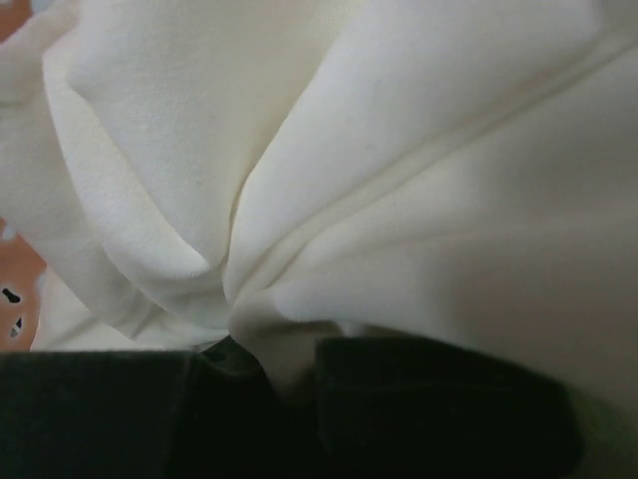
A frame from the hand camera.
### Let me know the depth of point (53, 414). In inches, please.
1.2in

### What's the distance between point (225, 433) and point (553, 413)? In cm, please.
3.1cm

